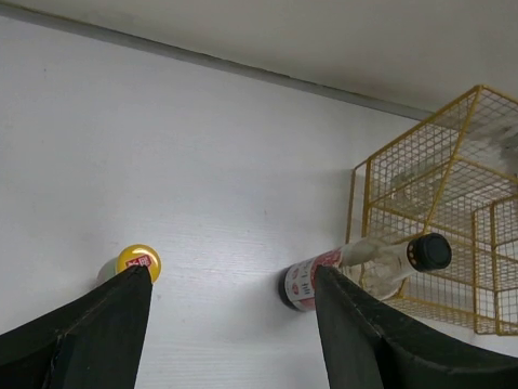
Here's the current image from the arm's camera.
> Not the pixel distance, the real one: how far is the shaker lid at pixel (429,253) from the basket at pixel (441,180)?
about 160mm
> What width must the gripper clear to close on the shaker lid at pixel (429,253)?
about 35mm
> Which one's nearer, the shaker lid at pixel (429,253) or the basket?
the shaker lid
